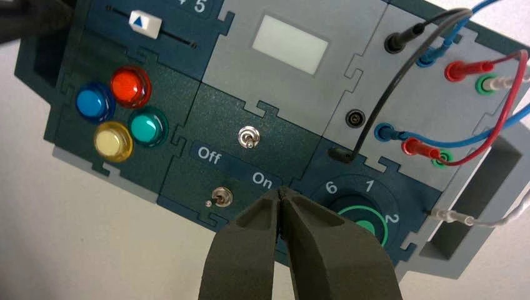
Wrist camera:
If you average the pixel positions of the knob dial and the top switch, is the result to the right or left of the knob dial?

Left.

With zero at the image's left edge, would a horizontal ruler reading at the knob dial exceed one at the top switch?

Yes.

